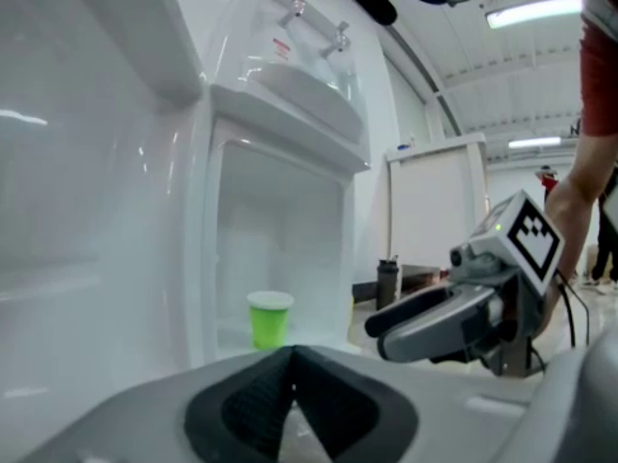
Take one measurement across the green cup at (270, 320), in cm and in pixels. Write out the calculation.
True size ~ 5.3 cm
Endpoints: (250, 320), (287, 320)
Size in the image = 287 - 250 = 37 px
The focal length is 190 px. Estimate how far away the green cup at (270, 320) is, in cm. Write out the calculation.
Distance from the camera = focal length * true size / size in the image = 190 * 5.3 / 37 = 27.2 cm
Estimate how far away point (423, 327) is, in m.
0.107
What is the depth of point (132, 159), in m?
0.103
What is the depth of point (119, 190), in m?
0.096
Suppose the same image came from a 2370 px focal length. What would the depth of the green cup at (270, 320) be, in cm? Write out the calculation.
Distance from the camera = focal length * true size / size in the image = 2370 * 5.3 / 37 = 339.5 cm
